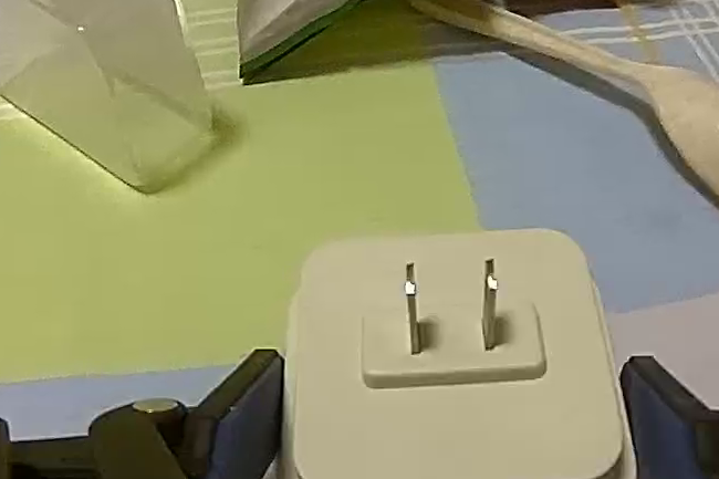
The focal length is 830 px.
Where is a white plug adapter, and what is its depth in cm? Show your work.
Pixel: (457, 408)
Edge pixels: (284, 411), (621, 393)
Size in the image = sqrt((621 - 284)^2 + (411 - 393)^2) = 337 px
True size ≈ 5.7 cm
Depth = focal length * true size / size in the image = 830 * 5.7 / 337 = 14.0 cm
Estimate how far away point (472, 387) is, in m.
0.138
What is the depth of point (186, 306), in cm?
19.2
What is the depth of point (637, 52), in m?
0.260
